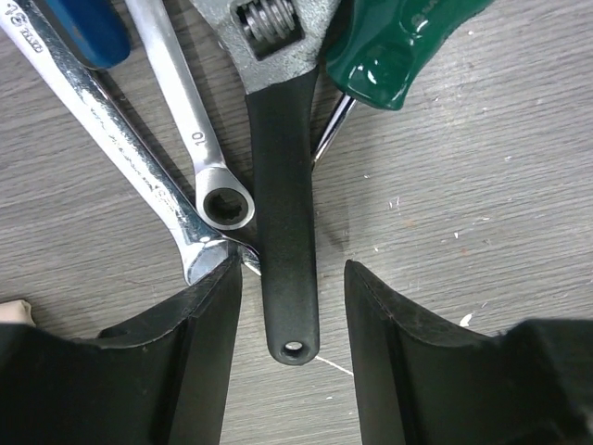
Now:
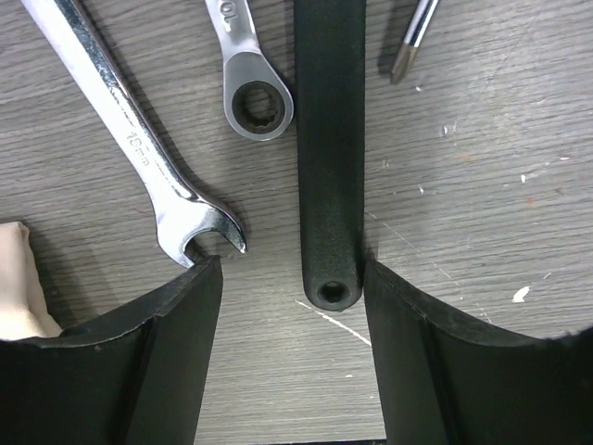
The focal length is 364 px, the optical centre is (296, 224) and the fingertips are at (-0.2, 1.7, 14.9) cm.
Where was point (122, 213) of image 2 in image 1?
[119, 285]
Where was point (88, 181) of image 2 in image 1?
[86, 262]
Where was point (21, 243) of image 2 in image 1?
[24, 316]
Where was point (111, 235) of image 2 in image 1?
[109, 303]
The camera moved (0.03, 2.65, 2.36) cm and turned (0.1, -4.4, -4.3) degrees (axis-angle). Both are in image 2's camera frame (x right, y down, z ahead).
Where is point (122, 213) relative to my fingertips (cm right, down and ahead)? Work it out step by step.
In image 1: (119, 285)
Lens distortion: small
With the camera's turn undone = (119, 285) rotated by (-0.1, 4.4, 4.3) degrees = (148, 272)
Disparity in y = 272 - 213 = 59 px
Pixels from centre = 272 - 224 = 48 px
Depth = (focal length * move down - pixels from centre * move ahead) / disparity = (364 * 2.65 - 48 * 2.36) / 59 = (964.6 - 113.28) / 59 = 851.32 / 59 = 14.4 cm
Right of the camera = (x - centre x) * depth / focal length = (122 - 296) * 14.4 / 364 = -6.9 cm
Down from the camera = (y - centre y) * depth / focal length = (213 - 224) * 14.4 / 364 = -0.4 cm
Offset = (right, down, depth) - fingertips = (-6.9, -0.4, 14.4) - (-0.2, 1.7, 14.9) = (-6.7, -2.1, -0.5) cm
Between the fingers? no
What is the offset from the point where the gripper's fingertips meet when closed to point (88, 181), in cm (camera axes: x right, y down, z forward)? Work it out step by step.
In image 1: (86, 262)
Lens distortion: small
With the camera's turn undone = (86, 262) rotated by (-0.1, 4.4, 4.3) degrees = (120, 247)
Disparity in y = 247 - 181 = 66 px
Pixels from centre = 247 - 224 = 23 px
Depth = (focal length * move down - pixels from centre * move ahead) / disparity = (364 * 2.65 - 23 * 2.36) / 66 = (964.6 - 54.28) / 66 = 910.32 / 66 = 13.8 cm
Right of the camera = (x - centre x) * depth / focal length = (88 - 296) * 13.8 / 364 = -7.9 cm
Down from the camera = (y - centre y) * depth / focal length = (181 - 224) * 13.8 / 364 = -1.6 cm
Offset = (right, down, depth) - fingertips = (-7.9, -1.6, 13.8) - (-0.2, 1.7, 14.9) = (-7.7, -3.3, -1.1) cm
Between the fingers? no
